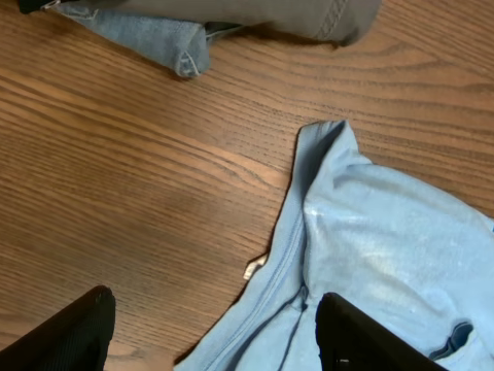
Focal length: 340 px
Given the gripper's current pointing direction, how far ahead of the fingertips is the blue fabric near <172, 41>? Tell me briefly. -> The approach-axis offset between the TCP and the blue fabric near <172, 41> is 141 mm.
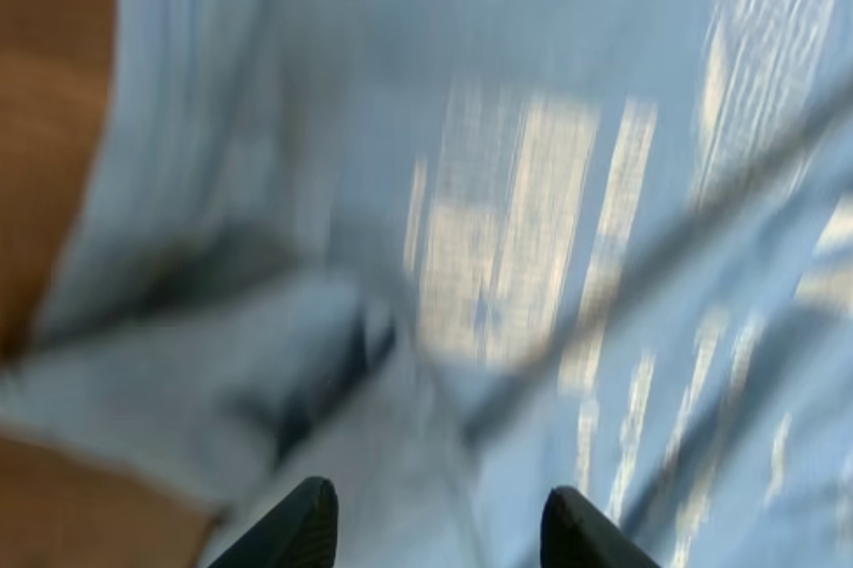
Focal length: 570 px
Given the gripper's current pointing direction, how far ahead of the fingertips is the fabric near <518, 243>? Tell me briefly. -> The approach-axis offset between the TCP and the fabric near <518, 243> is 113 mm.
